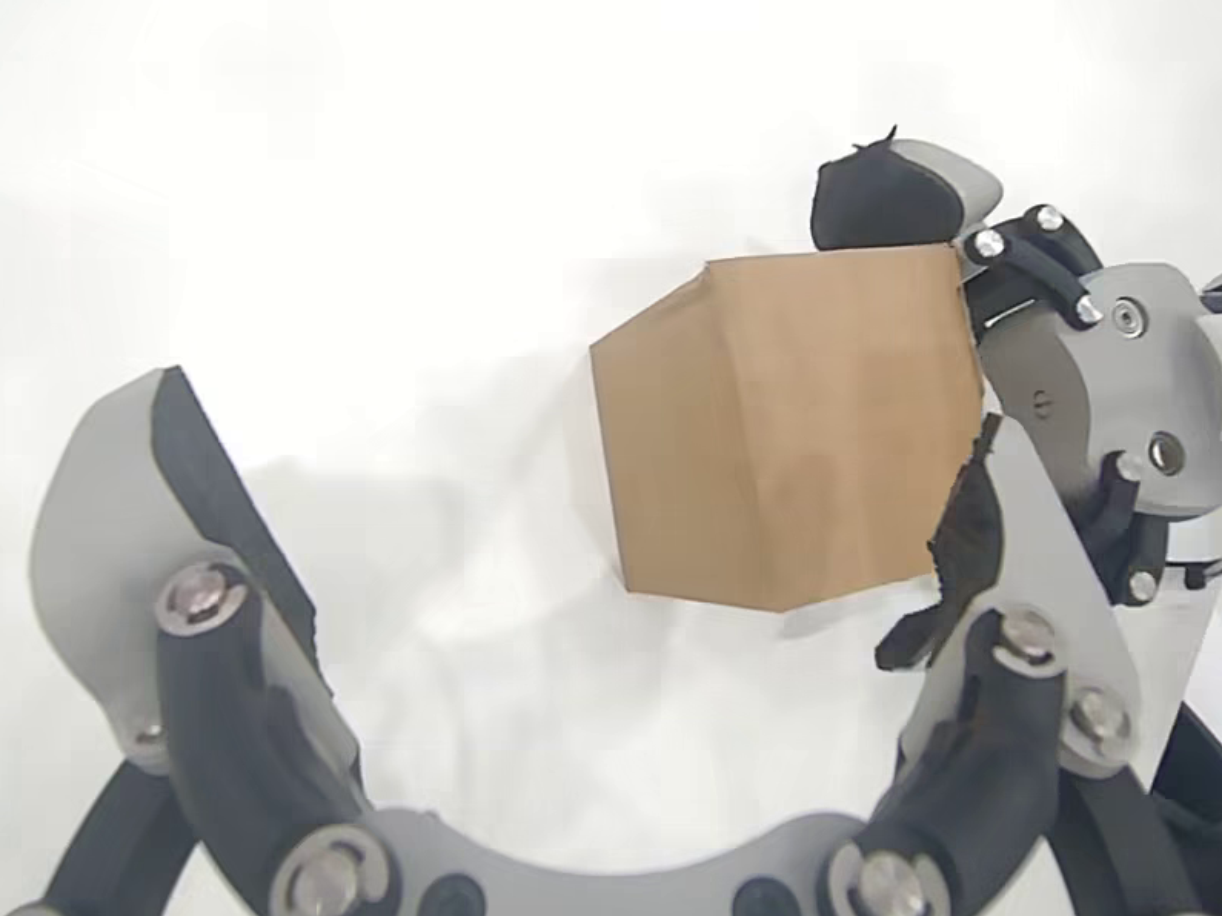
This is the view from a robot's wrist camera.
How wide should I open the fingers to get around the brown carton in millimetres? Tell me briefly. 105 millimeters wide.
